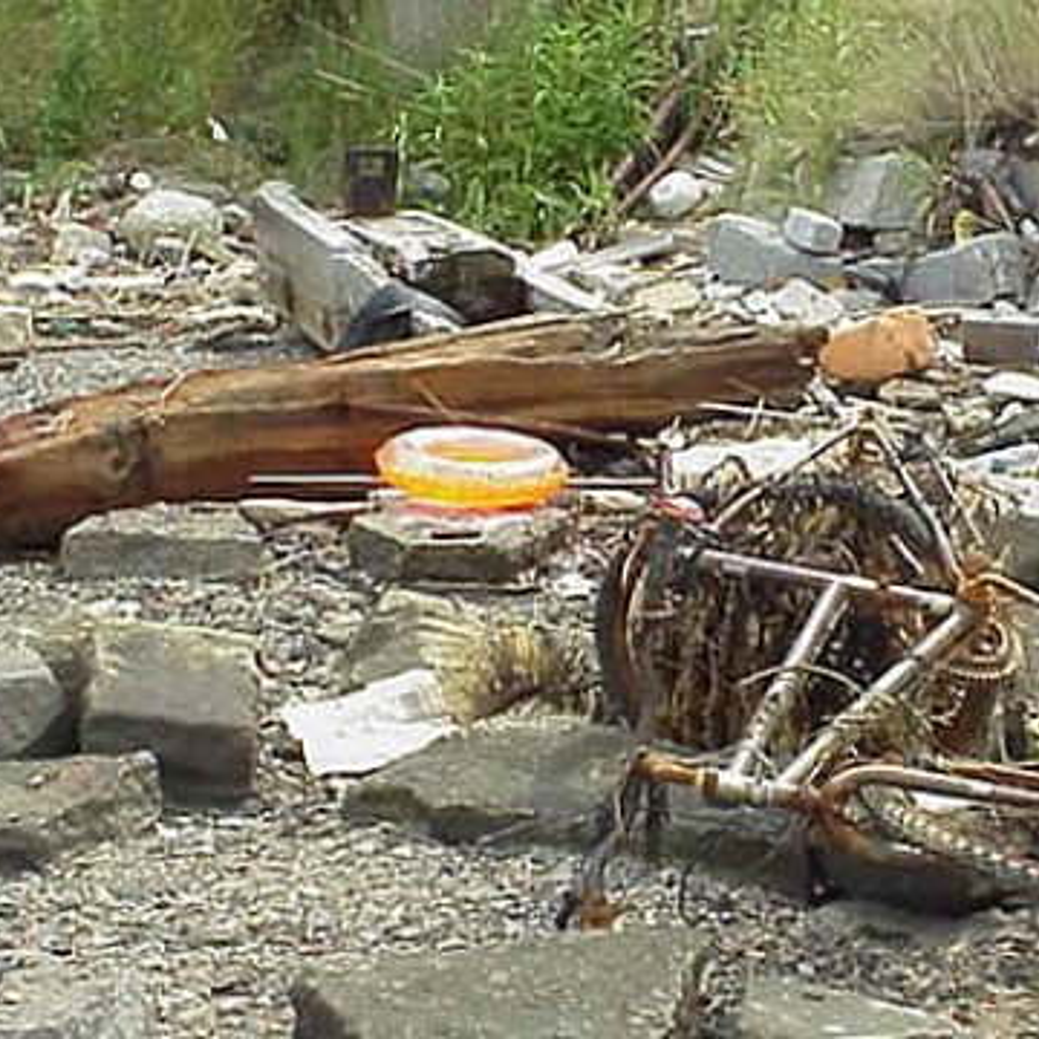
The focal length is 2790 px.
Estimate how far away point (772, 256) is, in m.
7.590
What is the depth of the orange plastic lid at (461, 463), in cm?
491.4
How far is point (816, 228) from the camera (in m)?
7.551
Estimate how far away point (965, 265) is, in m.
7.223
